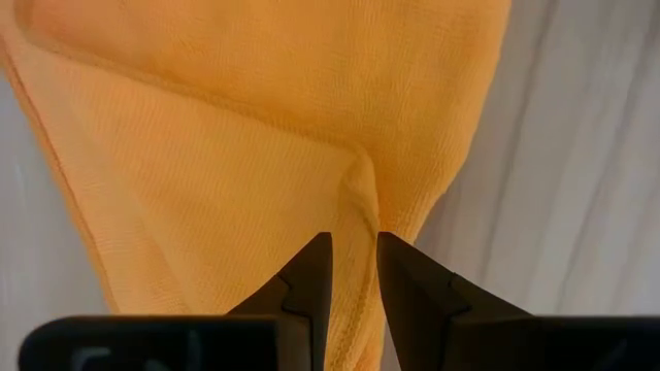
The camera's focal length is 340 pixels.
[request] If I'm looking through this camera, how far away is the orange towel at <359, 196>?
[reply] 13.5 centimeters or so.
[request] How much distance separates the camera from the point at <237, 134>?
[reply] The depth is 13.6 centimeters.
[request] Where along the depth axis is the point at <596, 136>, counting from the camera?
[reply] Approximately 13.9 centimeters.
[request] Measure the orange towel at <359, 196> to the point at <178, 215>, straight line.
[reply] Estimated: 7.7 centimeters.
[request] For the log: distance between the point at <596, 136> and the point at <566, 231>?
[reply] About 4.2 centimeters apart.
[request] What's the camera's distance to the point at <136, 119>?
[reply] Looks like 13.3 centimeters.
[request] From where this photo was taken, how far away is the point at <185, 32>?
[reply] I'd estimate 13.0 centimeters.
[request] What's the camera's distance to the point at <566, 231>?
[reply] It's 14.9 centimeters away.
